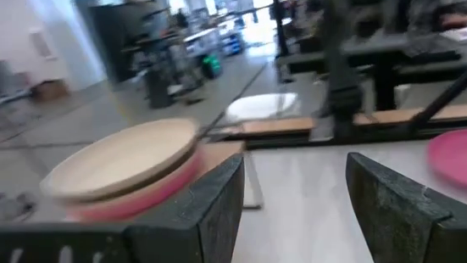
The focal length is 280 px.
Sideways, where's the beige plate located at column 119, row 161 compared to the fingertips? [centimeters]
Roughly 23.6 cm to the left for the beige plate located at column 119, row 161.

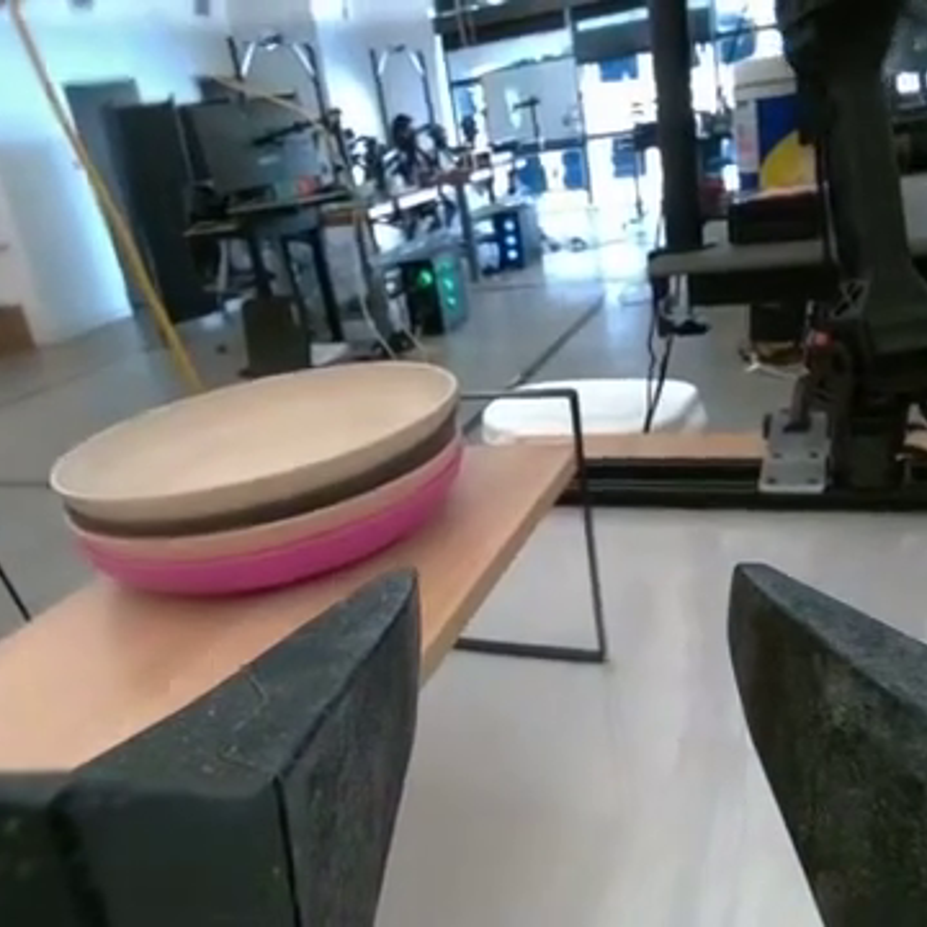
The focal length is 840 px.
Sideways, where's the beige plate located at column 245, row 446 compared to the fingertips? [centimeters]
Roughly 15.1 cm to the left for the beige plate located at column 245, row 446.

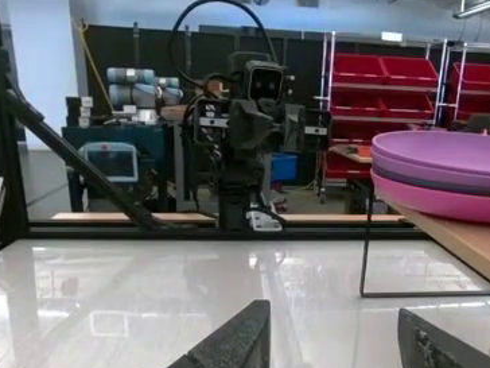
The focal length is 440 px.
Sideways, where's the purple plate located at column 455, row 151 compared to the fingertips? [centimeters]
Roughly 16.3 cm to the right for the purple plate located at column 455, row 151.

